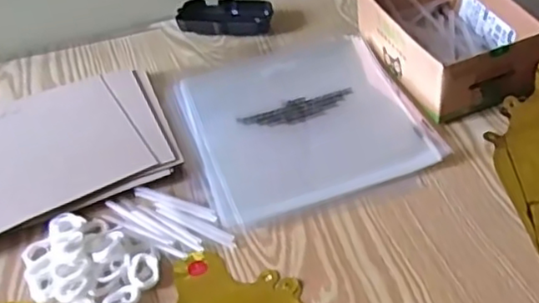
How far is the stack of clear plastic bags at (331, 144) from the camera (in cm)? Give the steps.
Opposite edges: (213, 203), (438, 133)
Real size ≈ 23.3 cm
Size in the image = √((438 - 213)² + (203 - 133)²) = 236 px
Focal length ≈ 640 px
Depth = focal length · real size / size in the image = 640 · 23.3 / 236 = 63.2 cm
